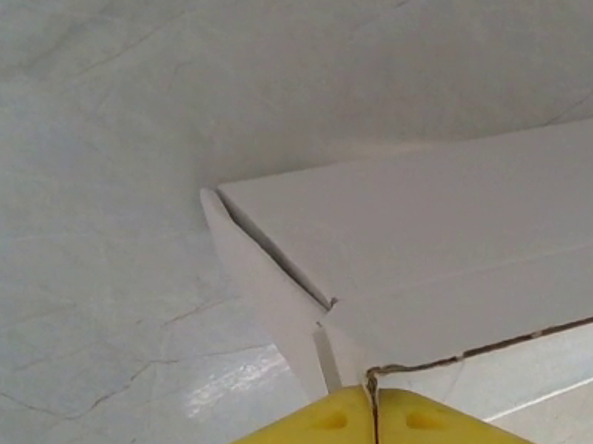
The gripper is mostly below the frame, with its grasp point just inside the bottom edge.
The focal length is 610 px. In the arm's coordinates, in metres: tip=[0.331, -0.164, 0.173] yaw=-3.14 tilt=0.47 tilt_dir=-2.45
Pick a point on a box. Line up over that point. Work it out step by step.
Box: pixel (485, 276)
Where the gripper would land: (345, 380)
Offset right in the image: about 0.027 m
Offset up in the image: about 0.017 m
Image right, in the arm's axes = (cos(yaw), sin(yaw)) = (cos(-3.14), sin(-3.14)) = (-1.000, -0.002)
Image up, in the arm's axes = (-sin(yaw), cos(yaw)) = (0.002, -1.000)
Move = offset right * image right + offset up * image up = 0.027 * (-1.000, -0.002) + 0.017 * (0.002, -1.000) = (-0.027, -0.017) m
New position = tip + move = (0.331, -0.164) + (-0.027, -0.017) = (0.304, -0.181) m
Length of the move = sqrt((-0.027)^2 + (-0.017)^2) = 0.032 m
Lined up before moving (within 0.02 m)? 0.032 >= 0.02, so no
